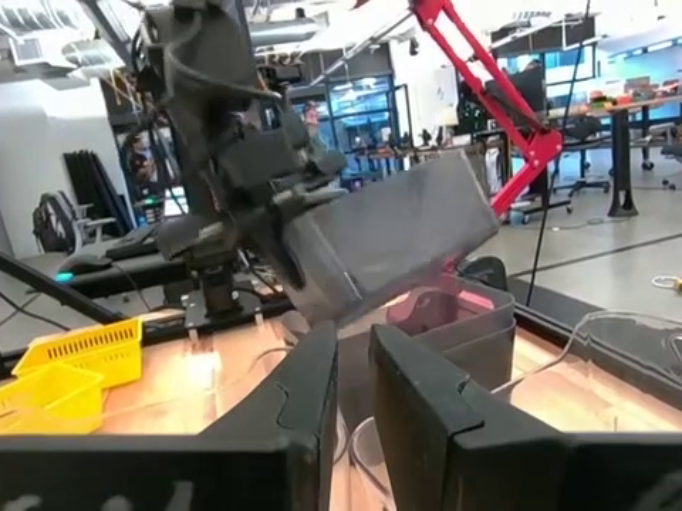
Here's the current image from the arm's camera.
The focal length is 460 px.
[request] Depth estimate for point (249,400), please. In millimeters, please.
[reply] 66 millimeters
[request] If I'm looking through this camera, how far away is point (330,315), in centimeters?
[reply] 39.4 centimeters
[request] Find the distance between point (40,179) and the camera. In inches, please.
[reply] 175.9 inches
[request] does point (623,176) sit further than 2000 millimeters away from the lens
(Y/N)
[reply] Y
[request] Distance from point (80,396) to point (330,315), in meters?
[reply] 0.325 meters
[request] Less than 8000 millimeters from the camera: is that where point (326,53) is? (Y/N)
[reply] Y
